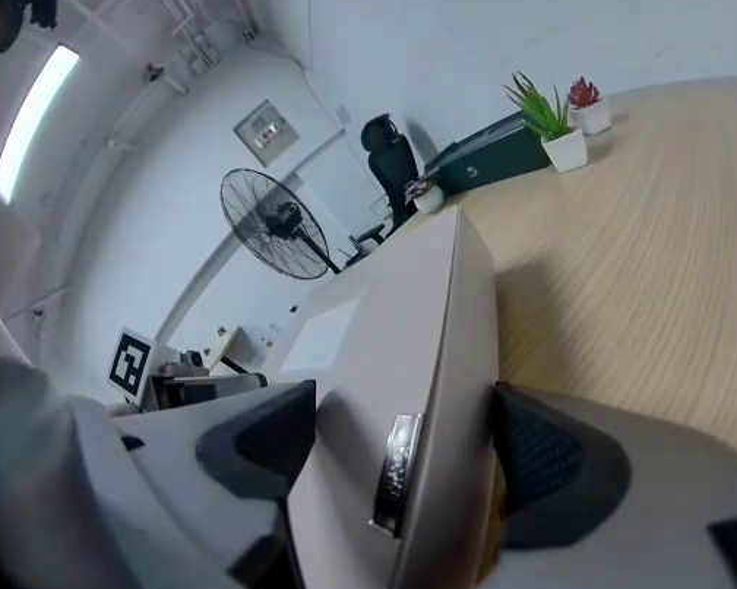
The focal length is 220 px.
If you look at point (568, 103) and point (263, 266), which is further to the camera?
point (263, 266)

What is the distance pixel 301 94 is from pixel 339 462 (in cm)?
261.5

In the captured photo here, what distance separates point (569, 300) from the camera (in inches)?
4.20

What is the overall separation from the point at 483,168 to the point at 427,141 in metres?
1.138

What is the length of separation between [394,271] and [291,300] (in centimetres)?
247.1

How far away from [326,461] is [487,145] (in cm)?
39.8

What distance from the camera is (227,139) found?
5.553 feet

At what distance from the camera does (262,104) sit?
5.336 ft

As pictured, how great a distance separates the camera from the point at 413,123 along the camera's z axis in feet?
3.645

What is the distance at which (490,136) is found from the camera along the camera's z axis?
27.2cm

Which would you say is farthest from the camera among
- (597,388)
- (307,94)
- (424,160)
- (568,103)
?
(307,94)

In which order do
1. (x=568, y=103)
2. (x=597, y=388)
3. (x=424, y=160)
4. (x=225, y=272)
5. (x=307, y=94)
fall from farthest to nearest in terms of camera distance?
(x=225, y=272), (x=307, y=94), (x=424, y=160), (x=568, y=103), (x=597, y=388)

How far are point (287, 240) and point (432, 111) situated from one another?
1065 millimetres

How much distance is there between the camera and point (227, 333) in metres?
2.375

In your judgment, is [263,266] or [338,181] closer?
[338,181]

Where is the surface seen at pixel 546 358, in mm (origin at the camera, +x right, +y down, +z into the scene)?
(99, 40, 100)

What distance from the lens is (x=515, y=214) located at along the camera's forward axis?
0.680 feet

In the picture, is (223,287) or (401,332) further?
(223,287)

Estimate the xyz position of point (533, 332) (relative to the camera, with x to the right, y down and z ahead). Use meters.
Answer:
(0.103, 0.027, 0.116)

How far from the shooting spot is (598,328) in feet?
0.271

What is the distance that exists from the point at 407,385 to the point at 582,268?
0.480 ft

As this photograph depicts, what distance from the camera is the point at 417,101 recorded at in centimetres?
91.4

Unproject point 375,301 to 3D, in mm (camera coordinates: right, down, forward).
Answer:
(4, 4, 125)
